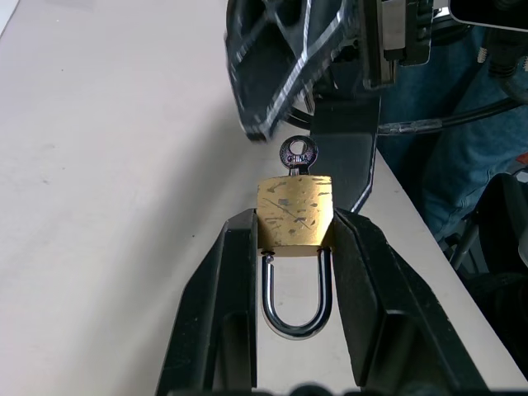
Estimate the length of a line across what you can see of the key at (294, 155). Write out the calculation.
Actual size ≈ 1.2 cm
Endpoints: (280, 155), (317, 155)
Size in pixels = 317 - 280 = 37 px
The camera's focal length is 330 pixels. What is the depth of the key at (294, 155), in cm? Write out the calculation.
Distance = focal length × actual size / size in pixels = 330 × 1.2 / 37 = 10.7 cm
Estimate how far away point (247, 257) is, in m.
0.072
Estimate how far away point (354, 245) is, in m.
0.076
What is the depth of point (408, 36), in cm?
10.9
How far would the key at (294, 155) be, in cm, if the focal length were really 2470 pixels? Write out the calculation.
Distance = focal length × actual size / size in pixels = 2470 × 1.2 / 37 = 80.1 cm
